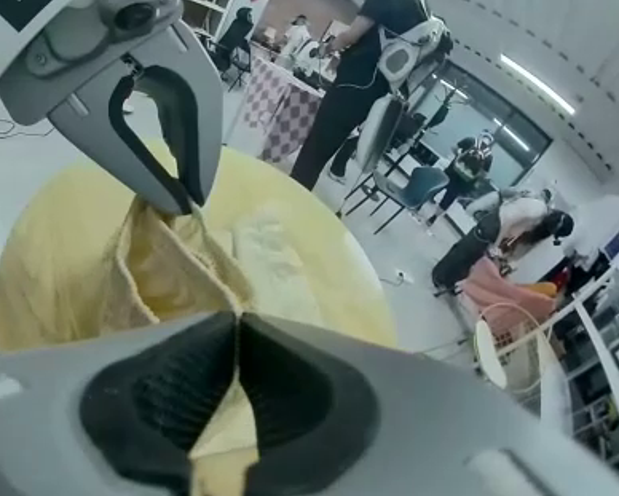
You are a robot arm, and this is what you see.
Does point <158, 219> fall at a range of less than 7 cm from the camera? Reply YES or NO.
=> NO.
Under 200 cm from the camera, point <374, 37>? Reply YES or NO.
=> YES.
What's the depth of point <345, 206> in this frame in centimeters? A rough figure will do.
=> Depth: 239 cm.
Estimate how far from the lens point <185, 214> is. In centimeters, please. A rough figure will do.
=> Roughly 13 cm.
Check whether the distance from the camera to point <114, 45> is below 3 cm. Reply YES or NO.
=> NO.
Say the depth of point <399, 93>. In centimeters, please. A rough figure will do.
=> 108 cm, roughly.
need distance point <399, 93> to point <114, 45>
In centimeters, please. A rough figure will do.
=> Best guess: 135 cm.
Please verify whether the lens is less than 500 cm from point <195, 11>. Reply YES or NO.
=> YES.
